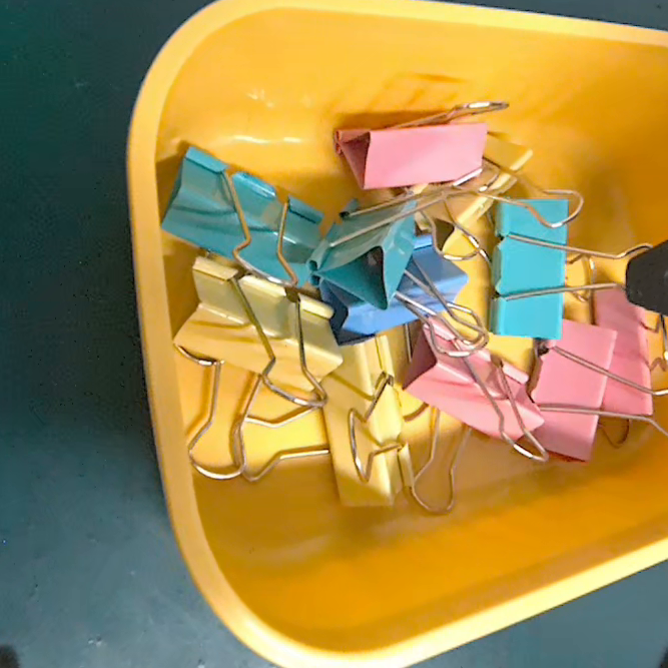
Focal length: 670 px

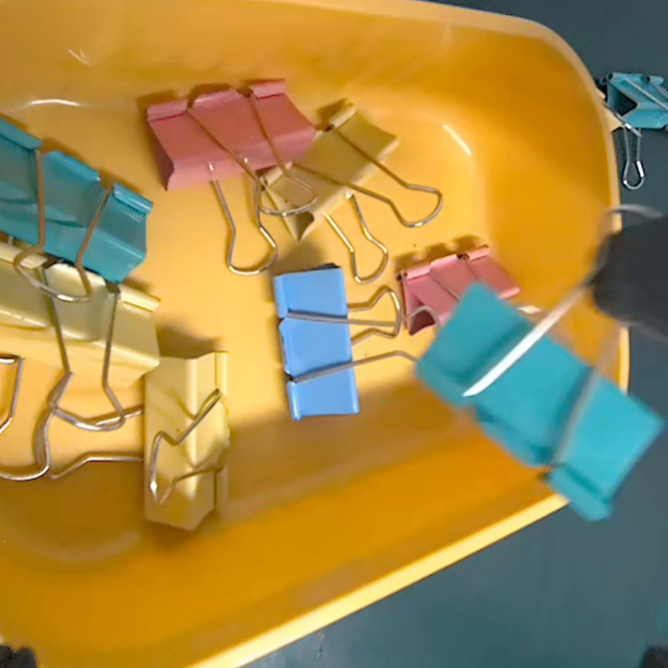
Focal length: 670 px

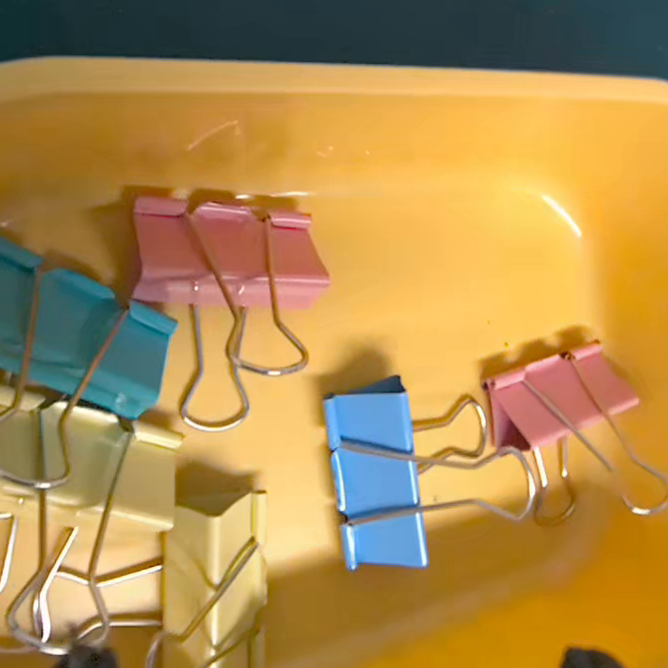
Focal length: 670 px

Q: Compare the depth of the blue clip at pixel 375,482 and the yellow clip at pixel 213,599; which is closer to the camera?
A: yellow clip
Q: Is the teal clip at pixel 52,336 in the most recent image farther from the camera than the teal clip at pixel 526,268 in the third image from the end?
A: no
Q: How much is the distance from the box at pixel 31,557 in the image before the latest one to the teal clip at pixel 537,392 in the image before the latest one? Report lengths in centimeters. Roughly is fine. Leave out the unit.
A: 15
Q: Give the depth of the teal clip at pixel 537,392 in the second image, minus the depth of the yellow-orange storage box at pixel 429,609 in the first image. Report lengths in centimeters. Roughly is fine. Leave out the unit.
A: -4
